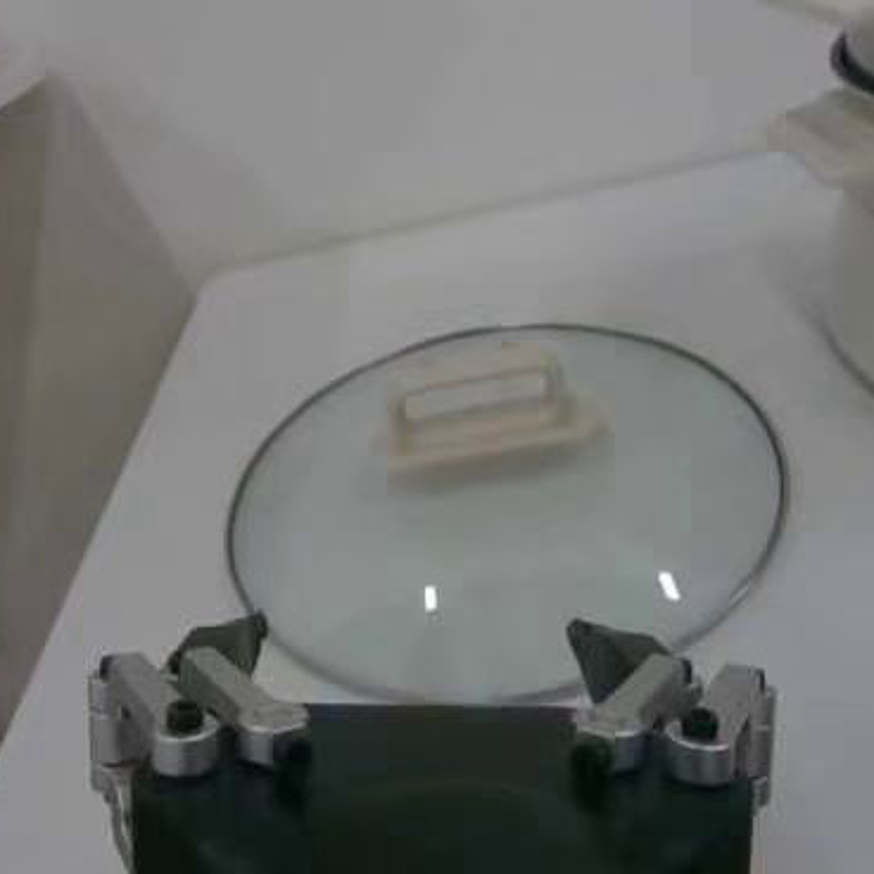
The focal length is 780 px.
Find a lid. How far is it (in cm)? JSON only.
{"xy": [507, 514], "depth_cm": 38.2}
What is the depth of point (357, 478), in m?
0.429
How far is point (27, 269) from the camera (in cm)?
72.7
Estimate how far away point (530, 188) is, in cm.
67.3
